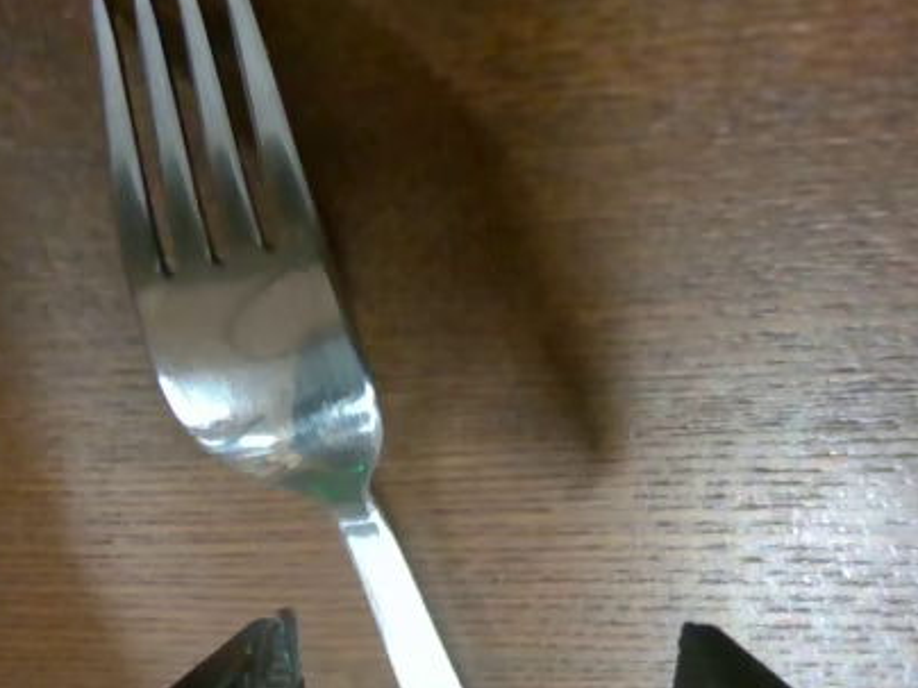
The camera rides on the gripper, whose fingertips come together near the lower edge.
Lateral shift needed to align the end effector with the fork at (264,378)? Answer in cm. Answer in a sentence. It comes to 2.8 centimeters to the left.
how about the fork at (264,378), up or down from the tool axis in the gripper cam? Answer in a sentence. Go up.
